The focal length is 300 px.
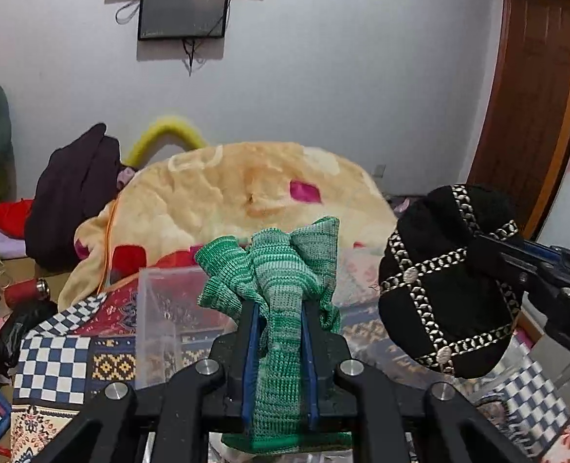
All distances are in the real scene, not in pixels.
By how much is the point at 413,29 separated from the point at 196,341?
1931 mm

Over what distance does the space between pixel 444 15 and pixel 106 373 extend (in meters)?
2.245

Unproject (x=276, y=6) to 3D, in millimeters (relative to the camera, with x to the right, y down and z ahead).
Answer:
(-39, -1092, 1153)

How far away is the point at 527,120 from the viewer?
142.0 cm

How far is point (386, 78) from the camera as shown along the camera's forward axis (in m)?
1.531

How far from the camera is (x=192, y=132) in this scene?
1380mm

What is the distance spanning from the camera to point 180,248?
1.882 feet

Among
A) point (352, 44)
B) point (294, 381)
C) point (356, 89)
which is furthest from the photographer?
point (356, 89)

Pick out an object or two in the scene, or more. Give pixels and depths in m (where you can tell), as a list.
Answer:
- hat [447, 280]: 0.138 m
- bed [56, 358]: 0.195 m
- clear plastic bin [164, 309]

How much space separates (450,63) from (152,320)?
219.4cm

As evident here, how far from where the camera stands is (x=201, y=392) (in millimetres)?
67

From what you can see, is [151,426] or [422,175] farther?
[422,175]

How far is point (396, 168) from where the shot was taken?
1.927 m

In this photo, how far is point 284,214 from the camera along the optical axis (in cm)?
63.6

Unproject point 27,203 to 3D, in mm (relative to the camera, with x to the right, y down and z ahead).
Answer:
(-821, -92, 691)

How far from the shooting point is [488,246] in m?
0.127

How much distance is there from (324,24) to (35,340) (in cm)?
164.4

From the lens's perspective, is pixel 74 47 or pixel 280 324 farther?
pixel 74 47
